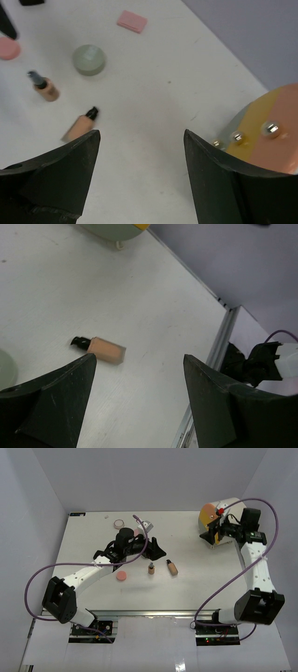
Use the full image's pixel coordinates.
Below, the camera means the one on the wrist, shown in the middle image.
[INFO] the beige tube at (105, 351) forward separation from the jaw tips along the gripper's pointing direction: 0.115 m
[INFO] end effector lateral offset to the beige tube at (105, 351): left 0.070 m
